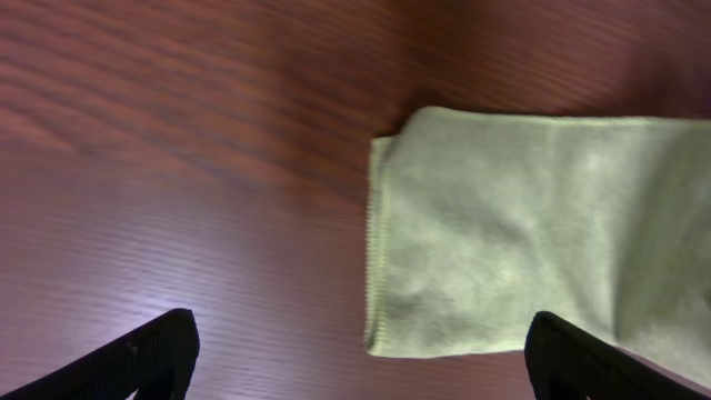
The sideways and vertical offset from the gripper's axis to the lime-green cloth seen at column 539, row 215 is 12 centimetres right and 4 centimetres down.
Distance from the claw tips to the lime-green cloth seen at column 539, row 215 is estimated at 19 centimetres.
